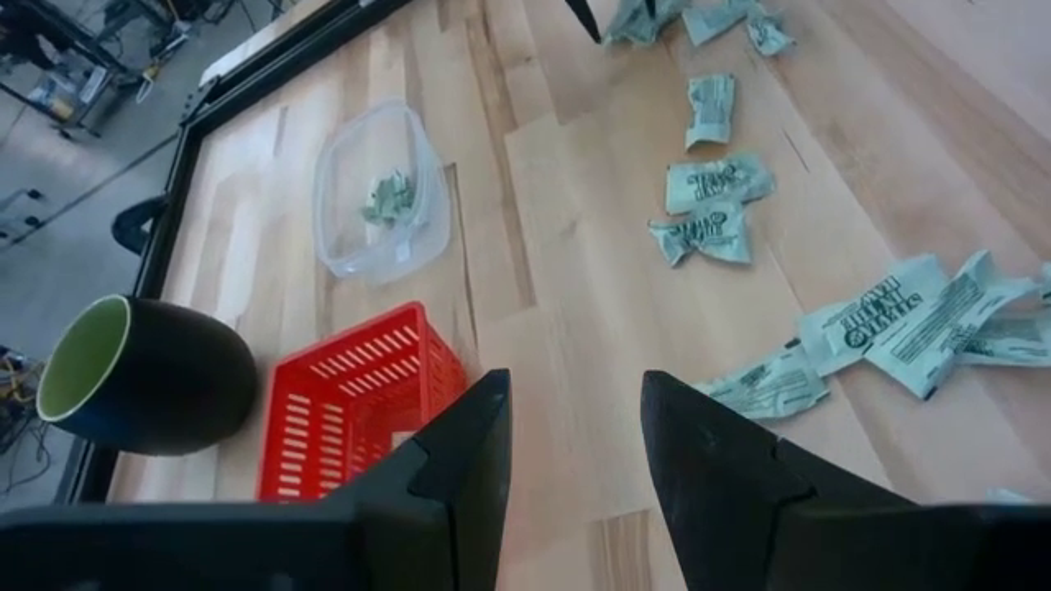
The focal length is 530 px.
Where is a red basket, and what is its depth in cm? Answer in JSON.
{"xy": [363, 388], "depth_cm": 33.6}
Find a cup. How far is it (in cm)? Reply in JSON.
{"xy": [148, 380], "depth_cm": 32.5}
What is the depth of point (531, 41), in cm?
44.3
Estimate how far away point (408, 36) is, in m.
0.543
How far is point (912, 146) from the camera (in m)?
0.260
